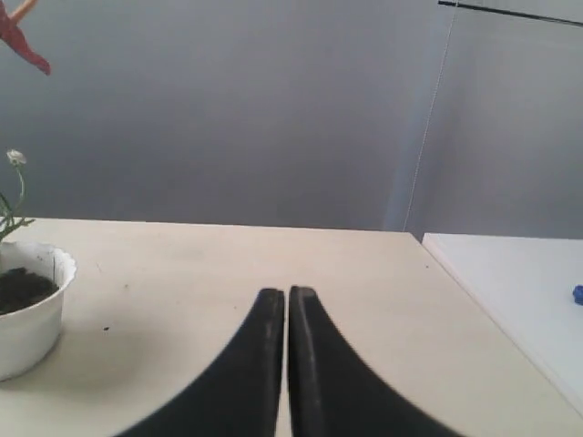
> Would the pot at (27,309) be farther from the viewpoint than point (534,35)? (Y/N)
N
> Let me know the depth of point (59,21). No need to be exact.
87 cm
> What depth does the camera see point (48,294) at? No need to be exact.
41 cm
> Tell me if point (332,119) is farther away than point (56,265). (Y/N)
Y
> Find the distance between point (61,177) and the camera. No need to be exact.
99 cm
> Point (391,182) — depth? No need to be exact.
107 cm
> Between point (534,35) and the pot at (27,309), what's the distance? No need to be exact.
103 cm
